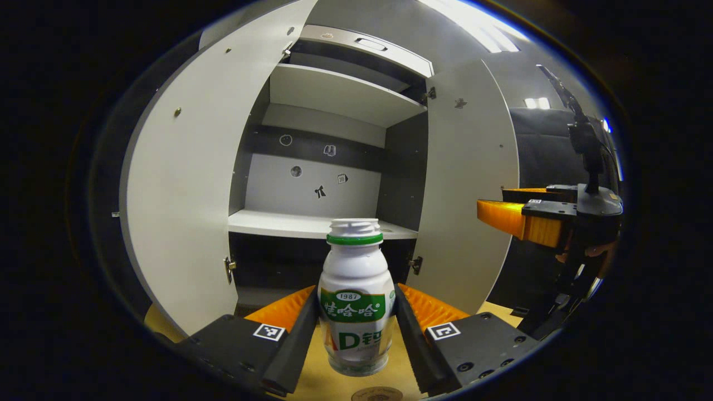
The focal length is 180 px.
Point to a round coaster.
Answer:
[377,394]

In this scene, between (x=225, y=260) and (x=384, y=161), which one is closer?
(x=225, y=260)

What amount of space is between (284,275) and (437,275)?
1.639 feet

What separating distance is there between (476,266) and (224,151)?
0.533 meters

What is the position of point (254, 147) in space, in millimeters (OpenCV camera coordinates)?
(-342, -213, 506)

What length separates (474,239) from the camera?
0.316 metres

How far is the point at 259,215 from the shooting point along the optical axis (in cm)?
45.0

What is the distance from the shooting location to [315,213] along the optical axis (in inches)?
25.26

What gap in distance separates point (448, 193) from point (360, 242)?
376 mm

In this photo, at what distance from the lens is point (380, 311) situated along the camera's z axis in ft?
0.319

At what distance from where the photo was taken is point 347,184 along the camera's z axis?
2.220 ft

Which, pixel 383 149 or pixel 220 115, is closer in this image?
pixel 220 115

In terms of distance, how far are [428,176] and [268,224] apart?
43.7cm

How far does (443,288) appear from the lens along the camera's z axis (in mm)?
363

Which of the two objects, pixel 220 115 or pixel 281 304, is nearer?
pixel 281 304

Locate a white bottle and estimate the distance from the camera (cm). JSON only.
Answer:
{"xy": [355, 296], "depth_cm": 9.7}

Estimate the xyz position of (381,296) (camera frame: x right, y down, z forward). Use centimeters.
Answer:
(1.7, 6.9, 10.0)

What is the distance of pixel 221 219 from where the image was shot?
0.246 m

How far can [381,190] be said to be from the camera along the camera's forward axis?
0.714 m
